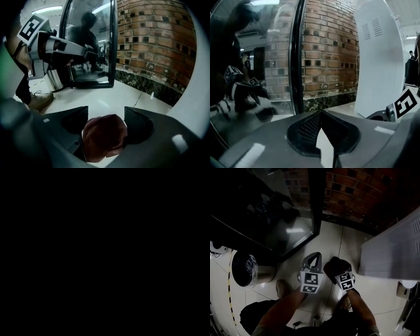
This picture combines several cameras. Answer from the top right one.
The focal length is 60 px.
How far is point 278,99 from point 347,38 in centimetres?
78.4

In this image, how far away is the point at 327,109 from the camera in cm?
49.1

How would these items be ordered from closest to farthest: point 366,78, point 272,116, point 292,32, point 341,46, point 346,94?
point 292,32 → point 366,78 → point 272,116 → point 341,46 → point 346,94

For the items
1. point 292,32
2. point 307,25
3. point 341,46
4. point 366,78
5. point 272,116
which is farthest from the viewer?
point 341,46

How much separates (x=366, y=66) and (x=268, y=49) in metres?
0.66

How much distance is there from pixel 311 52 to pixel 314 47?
4.4cm

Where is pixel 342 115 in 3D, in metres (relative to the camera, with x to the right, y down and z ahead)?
(0.038, 0.046, 0.077)

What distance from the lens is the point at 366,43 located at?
256 millimetres

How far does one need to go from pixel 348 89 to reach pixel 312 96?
36.2 centimetres

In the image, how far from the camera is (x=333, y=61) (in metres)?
0.46

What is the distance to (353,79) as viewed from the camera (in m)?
0.54

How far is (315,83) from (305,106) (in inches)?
7.47

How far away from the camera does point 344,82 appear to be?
0.52 m

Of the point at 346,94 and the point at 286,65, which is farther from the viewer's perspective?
the point at 346,94

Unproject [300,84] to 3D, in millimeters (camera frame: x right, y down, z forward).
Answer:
(-65, 2, 263)

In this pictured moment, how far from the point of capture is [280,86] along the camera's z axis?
404 millimetres

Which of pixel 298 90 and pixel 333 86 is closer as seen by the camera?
pixel 298 90

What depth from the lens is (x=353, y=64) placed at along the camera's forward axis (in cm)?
51.0

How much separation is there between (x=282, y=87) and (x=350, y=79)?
591 mm

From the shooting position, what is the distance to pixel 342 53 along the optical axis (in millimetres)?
459

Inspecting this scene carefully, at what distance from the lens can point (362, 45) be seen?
0.960ft

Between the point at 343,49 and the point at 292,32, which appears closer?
the point at 292,32

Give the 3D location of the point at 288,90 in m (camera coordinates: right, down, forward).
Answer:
(-0.194, 0.050, 0.422)
